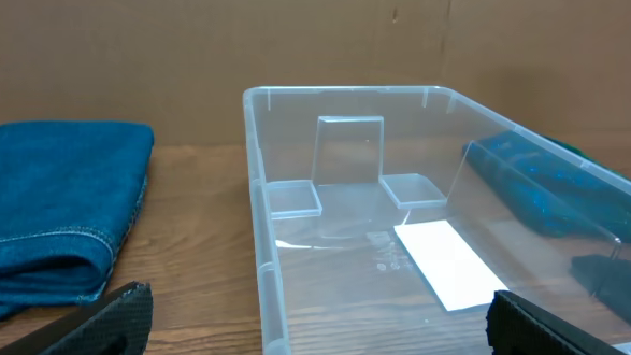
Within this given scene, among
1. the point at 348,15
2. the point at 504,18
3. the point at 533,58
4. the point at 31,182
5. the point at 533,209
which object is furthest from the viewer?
the point at 533,58

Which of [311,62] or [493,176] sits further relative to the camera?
[311,62]

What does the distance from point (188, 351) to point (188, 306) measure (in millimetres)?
45

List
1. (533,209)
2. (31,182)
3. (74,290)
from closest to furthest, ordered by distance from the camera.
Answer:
(74,290)
(533,209)
(31,182)

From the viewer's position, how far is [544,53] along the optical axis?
65.9cm

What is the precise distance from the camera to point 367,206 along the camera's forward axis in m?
0.45

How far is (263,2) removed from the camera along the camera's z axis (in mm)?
518

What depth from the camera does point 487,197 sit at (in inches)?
16.01

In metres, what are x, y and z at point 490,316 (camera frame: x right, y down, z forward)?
(0.048, 0.038, 0.094)

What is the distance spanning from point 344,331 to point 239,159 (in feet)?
1.11

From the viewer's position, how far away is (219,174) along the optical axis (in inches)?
19.97

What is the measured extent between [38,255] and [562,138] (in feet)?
2.82

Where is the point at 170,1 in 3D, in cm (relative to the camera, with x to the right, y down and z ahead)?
(-20.4, -24.8, 49.2)

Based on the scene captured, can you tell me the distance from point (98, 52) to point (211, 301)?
0.41m

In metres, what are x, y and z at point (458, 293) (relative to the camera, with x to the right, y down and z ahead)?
(0.135, 0.109, 0.326)

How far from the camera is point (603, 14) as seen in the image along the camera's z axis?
647 mm

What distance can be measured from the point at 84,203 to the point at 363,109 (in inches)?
12.88

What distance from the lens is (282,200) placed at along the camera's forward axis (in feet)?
1.46

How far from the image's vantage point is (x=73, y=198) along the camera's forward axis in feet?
1.11

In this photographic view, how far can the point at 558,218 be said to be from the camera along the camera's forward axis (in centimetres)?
32.3

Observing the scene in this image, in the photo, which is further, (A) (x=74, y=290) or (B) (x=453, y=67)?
(B) (x=453, y=67)

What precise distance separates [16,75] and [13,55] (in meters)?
0.03

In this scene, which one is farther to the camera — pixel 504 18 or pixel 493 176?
pixel 504 18
